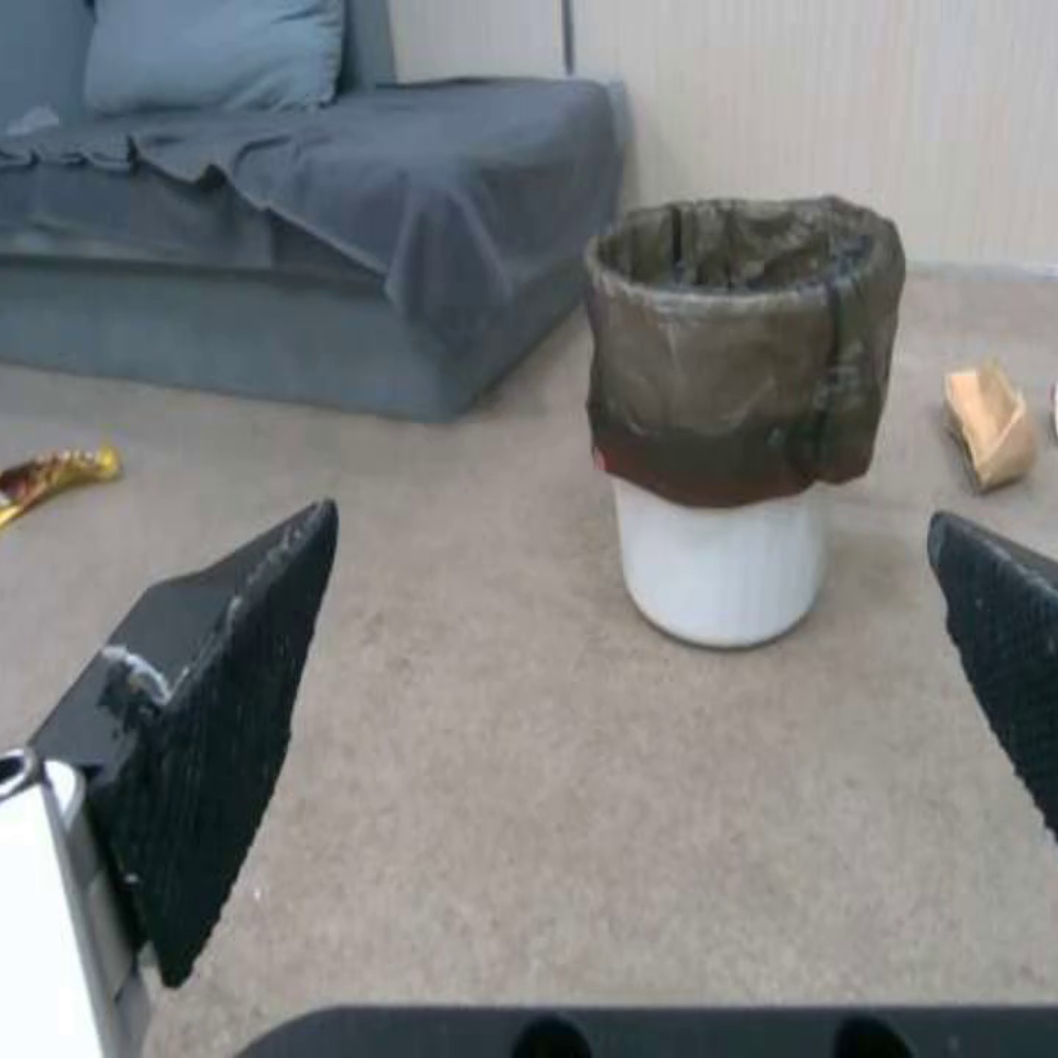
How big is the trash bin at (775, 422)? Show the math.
True span ≈ 23.7 cm
Edges: (588, 421), (879, 424)
Apparent span = sqrt((879 - 588)^2 + (424 - 421)^2) = 291 px
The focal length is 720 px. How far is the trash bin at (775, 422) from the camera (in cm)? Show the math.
Depth = focal length * true span / apparent span = 720 * 23.7 / 291 = 58.6 cm
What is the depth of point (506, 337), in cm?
116.8
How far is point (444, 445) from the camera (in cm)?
102.3
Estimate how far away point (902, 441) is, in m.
0.914
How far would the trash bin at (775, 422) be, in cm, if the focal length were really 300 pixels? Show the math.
Depth = focal length * true span / apparent span = 300 * 23.7 / 291 = 24.4 cm
